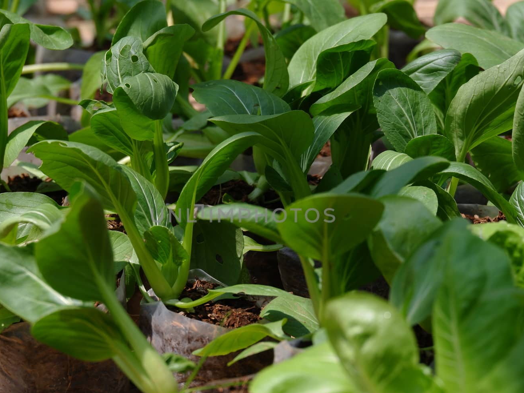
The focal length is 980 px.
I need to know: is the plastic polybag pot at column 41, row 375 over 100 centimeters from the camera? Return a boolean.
false
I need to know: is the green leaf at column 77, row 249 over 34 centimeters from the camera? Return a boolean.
true
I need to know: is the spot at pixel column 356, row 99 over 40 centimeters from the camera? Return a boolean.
true
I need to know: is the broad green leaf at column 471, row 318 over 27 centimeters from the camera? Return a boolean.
true
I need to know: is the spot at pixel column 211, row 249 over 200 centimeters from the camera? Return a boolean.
false
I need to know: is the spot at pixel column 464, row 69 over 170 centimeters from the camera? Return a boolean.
false
